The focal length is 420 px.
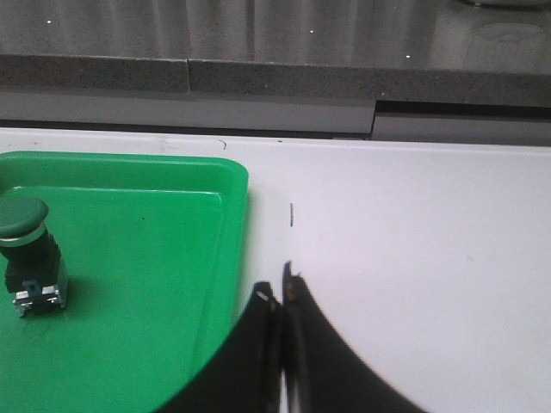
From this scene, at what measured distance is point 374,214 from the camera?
15.97 inches

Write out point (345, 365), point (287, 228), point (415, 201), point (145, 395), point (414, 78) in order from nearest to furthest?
point (345, 365) → point (145, 395) → point (287, 228) → point (415, 201) → point (414, 78)

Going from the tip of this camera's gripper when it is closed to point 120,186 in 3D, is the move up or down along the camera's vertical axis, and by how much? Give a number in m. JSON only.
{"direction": "up", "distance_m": 0.042}

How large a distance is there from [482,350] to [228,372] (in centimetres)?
26.3

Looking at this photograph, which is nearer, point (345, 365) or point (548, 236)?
point (345, 365)

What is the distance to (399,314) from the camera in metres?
0.30

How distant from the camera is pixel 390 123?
53.4 centimetres

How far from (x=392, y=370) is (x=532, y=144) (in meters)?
0.42

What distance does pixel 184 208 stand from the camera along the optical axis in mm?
400

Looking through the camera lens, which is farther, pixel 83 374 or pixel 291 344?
pixel 83 374

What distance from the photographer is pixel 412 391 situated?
0.26 m

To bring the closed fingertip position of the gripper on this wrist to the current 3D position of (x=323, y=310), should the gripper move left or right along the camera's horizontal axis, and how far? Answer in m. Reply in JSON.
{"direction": "right", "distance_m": 0.033}

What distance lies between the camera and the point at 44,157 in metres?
0.41

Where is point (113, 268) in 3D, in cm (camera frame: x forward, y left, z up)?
(33.0, 12.3, -5.5)

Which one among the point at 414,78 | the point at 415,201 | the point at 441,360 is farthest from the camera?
the point at 414,78

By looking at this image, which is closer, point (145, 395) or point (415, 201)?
point (145, 395)

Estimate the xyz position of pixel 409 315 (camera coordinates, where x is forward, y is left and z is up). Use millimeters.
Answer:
(303, -97, -84)

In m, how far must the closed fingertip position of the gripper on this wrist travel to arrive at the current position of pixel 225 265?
0.19

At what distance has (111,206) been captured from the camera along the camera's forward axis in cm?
39.9

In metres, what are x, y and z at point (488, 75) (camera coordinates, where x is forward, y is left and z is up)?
(0.483, -0.244, 0.137)

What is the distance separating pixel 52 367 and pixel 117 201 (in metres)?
0.18

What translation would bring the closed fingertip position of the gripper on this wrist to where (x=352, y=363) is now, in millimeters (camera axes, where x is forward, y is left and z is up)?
(-42, -11, 3)

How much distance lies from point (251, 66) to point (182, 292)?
0.28 metres

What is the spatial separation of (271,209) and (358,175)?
0.12m

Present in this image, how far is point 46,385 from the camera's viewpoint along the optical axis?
247mm

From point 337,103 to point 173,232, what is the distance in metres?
0.27

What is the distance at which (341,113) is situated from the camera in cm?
52.9
